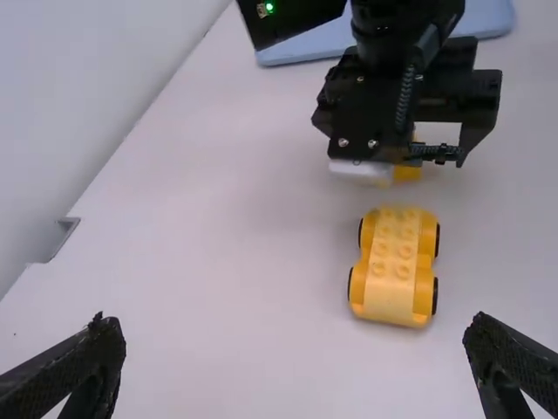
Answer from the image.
- Lateral offset direction of the yellow car relative to the TCP: left or right?
- Right.
- How far must you still advance to be level with the yellow car? Roughly is fine.
- 11 cm.
